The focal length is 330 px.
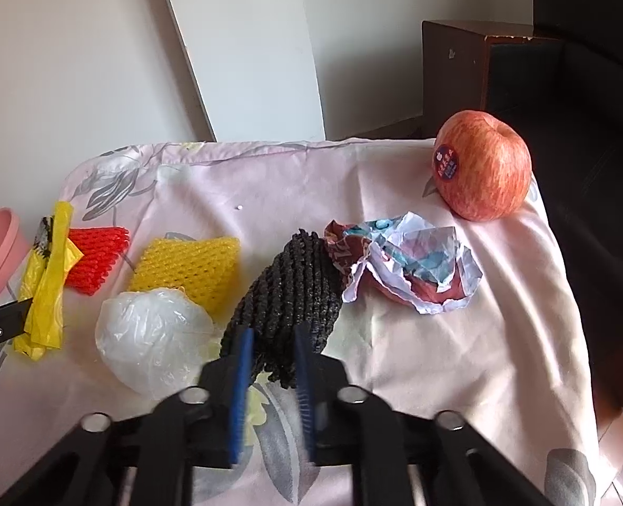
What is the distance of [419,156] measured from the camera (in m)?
0.27

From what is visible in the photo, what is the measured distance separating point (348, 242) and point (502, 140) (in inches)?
5.26

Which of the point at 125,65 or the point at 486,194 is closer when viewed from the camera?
the point at 486,194

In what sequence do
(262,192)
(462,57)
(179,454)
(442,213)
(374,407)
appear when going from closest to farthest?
(179,454) < (374,407) < (442,213) < (262,192) < (462,57)

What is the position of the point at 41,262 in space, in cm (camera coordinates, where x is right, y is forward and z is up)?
(-16.7, 15.0, -0.7)

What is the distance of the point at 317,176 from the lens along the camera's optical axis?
281 millimetres

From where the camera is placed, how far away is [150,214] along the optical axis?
285mm

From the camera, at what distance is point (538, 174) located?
1.651ft

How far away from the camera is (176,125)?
2.363ft

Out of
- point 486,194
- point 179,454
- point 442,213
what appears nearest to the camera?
point 179,454

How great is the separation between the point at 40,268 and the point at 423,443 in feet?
0.71

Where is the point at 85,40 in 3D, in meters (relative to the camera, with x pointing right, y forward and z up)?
(-0.483, 0.466, 0.478)

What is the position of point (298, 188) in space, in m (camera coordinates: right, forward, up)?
(-0.011, 0.279, 0.056)

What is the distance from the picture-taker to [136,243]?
26.0 cm

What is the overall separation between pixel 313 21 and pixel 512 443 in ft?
3.49

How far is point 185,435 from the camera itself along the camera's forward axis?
0.06m

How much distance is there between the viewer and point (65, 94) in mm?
520

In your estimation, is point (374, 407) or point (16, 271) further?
point (16, 271)

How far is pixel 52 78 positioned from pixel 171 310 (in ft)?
2.42

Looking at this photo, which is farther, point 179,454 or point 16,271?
point 16,271

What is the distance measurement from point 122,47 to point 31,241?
611mm

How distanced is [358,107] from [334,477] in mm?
1183

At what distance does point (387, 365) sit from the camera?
170 millimetres
